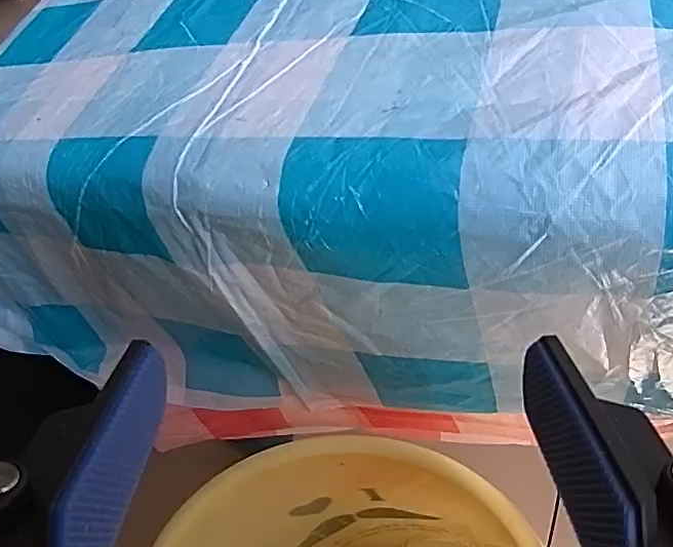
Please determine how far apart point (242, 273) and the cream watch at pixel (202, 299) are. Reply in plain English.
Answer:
I can't see the cream watch here.
For point (246, 245) and point (631, 320), which is farther from the camera? Reply in plain English.
Answer:
Given point (246, 245) and point (631, 320), the farther one from the lens is point (246, 245).
is there a blue-and-white checked cloth here
Answer:
yes
